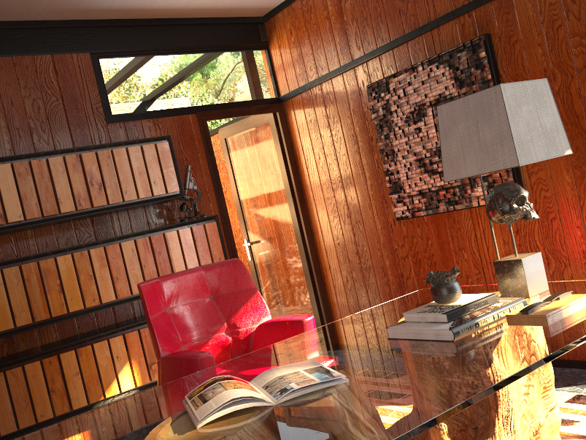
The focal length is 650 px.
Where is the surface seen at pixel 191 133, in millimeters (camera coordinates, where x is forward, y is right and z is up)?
(4423, -694, 590)

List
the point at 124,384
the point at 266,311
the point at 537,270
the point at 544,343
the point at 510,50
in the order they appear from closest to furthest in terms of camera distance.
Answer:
the point at 544,343, the point at 537,270, the point at 266,311, the point at 510,50, the point at 124,384

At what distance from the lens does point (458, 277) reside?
3874mm

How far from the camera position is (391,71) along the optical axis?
3.99 metres

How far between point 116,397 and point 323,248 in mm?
1914

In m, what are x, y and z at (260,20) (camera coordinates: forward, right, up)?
(4.85, -0.24, 1.48)

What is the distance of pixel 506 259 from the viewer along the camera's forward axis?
2354 mm

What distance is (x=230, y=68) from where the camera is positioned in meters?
4.70

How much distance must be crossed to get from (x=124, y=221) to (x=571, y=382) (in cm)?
270

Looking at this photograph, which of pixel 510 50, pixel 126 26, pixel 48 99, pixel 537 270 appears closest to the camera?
pixel 537 270

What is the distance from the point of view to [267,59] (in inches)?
193

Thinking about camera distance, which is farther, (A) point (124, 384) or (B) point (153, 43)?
(B) point (153, 43)

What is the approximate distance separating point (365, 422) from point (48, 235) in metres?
2.89

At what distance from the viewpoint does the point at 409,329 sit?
2.05 metres

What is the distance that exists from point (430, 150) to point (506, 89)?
1.63 m

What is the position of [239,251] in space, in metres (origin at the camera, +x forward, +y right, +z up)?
(5.81, -0.48, -0.29)

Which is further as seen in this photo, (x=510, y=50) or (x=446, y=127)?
(x=510, y=50)

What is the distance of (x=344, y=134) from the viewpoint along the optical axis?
14.5ft

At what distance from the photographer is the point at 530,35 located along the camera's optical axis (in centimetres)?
324

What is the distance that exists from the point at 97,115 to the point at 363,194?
1804mm

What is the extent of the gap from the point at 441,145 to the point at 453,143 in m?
0.05

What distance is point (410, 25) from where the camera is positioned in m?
3.81
